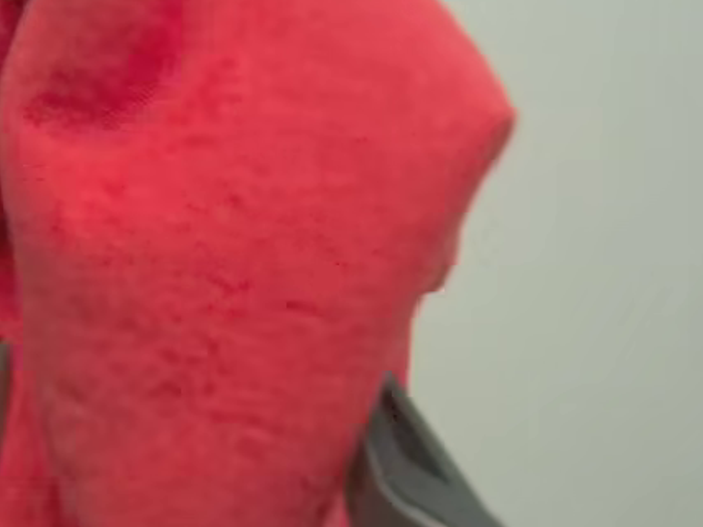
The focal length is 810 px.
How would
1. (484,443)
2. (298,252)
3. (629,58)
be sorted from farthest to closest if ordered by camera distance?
(484,443), (629,58), (298,252)

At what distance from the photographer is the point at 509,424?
73.8cm

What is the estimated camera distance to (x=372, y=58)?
0.09m

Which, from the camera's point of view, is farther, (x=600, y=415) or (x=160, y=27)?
(x=600, y=415)

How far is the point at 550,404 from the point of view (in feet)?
2.36

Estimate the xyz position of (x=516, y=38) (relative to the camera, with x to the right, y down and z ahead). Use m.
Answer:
(0.119, -0.168, 0.665)

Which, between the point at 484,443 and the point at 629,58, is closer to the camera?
the point at 629,58

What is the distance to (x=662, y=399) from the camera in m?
0.68

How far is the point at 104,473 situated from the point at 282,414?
0.02 metres

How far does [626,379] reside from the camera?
2.269 ft

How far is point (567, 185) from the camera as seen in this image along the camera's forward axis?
2.216ft

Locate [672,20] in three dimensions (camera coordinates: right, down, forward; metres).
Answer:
(0.214, -0.165, 0.623)

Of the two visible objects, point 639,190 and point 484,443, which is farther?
point 484,443

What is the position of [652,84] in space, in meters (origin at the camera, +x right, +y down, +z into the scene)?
(0.207, -0.125, 0.638)

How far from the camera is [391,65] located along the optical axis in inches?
3.55

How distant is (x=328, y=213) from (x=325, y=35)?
20mm

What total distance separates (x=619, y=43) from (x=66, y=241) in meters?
0.61

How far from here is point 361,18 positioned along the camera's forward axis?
91mm

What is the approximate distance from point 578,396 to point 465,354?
0.314 ft

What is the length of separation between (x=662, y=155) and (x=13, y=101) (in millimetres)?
615

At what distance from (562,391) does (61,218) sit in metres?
0.67

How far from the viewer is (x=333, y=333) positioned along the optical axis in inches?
3.39

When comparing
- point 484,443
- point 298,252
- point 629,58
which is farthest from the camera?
point 484,443
